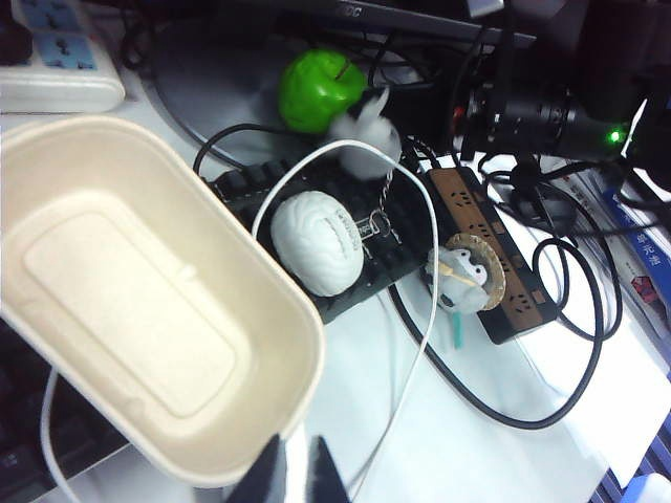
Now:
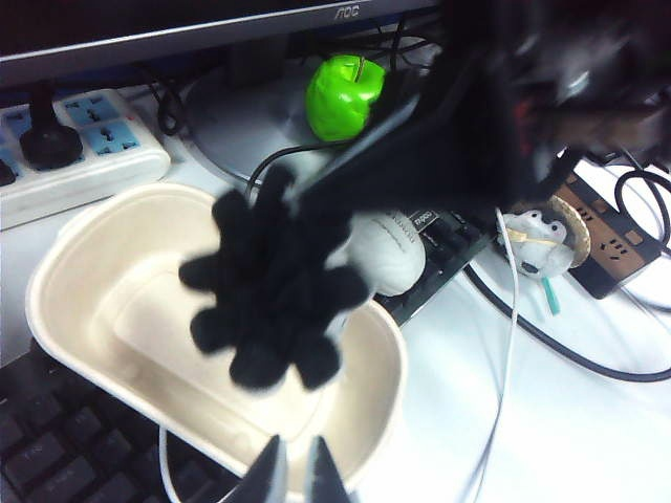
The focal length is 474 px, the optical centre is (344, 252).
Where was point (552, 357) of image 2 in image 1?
[445, 387]
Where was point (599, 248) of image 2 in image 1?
[508, 299]
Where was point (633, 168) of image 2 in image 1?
[552, 235]
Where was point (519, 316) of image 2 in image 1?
[427, 343]
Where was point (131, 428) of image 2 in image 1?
[16, 367]
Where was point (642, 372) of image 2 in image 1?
[518, 418]
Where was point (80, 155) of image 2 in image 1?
[26, 60]
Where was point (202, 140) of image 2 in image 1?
[163, 86]
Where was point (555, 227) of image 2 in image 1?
[478, 270]
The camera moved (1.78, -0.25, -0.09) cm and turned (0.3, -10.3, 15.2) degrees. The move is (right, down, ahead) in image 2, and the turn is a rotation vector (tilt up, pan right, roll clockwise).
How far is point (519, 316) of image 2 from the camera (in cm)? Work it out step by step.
Same point in image 1: (427, 343)
Lens distortion: small
Corrected for the turn = (427, 343) rotated by (-0.3, 10.3, -15.2) degrees = (541, 313)
Parallax in x = 541 - 519 = 22 px
Pixels from centre = 541 - 344 = 197 px
Depth = (focal length · move right - pixels from centre · move ahead) / parallax = (474 · 1.78 - 197 · (-0.09)) / 22 = (843.72 - (-17.73)) / 22 = 861.45 / 22 = 39.2 cm
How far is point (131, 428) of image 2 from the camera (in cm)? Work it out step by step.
Same point in image 1: (16, 367)
Lens distortion: small
Corrected for the turn = (16, 367) rotated by (-0.3, 10.3, -15.2) degrees = (164, 423)
Parallax in x = 164 - 131 = 33 px
Pixels from centre = 164 - 344 = -180 px
Depth = (focal length · move right - pixels from centre · move ahead) / parallax = (474 · 1.78 - (-180) · (-0.09)) / 33 = (843.72 - 16.2) / 33 = 827.52 / 33 = 25.1 cm
